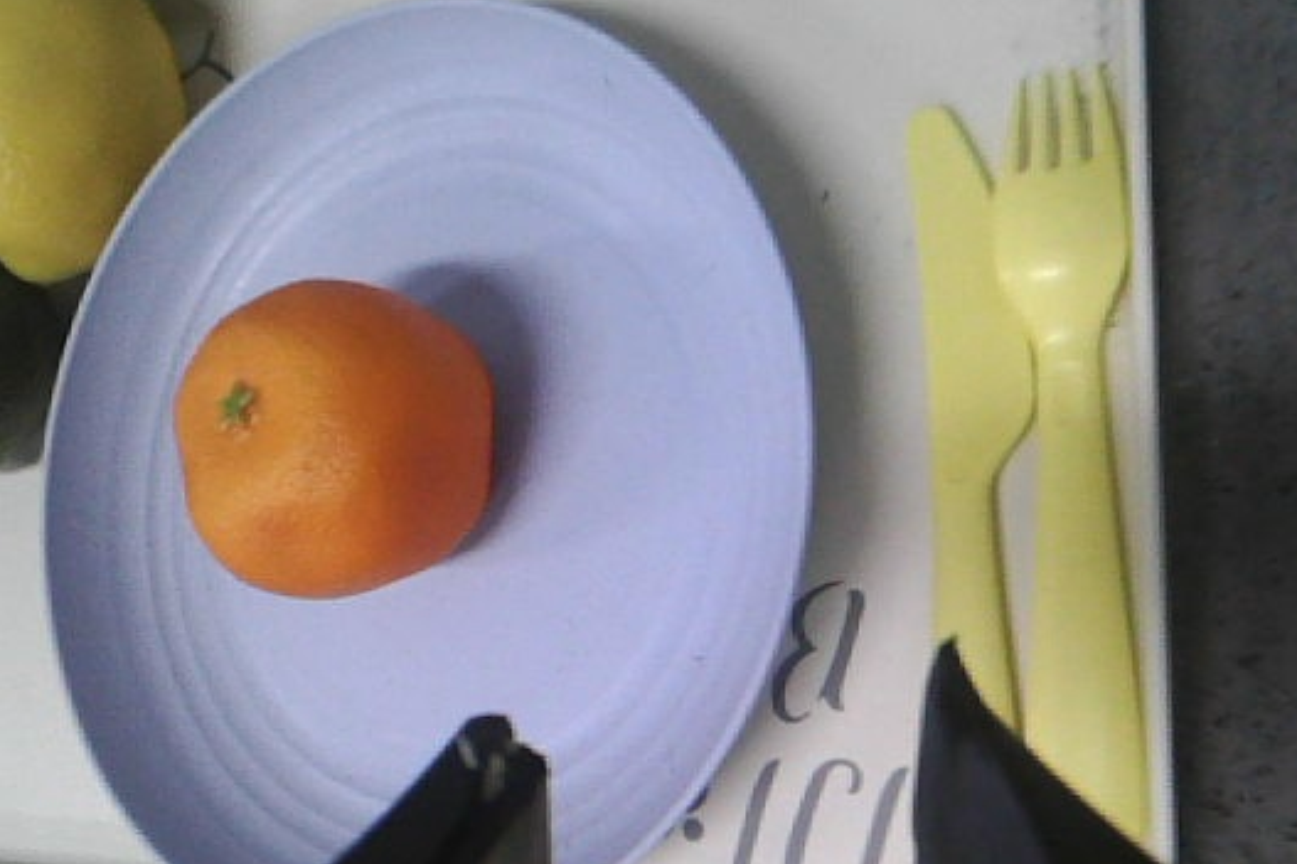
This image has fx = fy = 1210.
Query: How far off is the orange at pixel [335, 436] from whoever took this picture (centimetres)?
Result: About 24.8 cm.
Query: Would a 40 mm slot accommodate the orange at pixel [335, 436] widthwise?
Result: no
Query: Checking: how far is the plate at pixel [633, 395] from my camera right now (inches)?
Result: 11.4 in.
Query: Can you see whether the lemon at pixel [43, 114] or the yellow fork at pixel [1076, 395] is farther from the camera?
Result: My answer is the lemon.
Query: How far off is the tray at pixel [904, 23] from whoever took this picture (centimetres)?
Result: Roughly 27.1 cm.
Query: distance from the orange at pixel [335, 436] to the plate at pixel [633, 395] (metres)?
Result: roughly 0.073 m
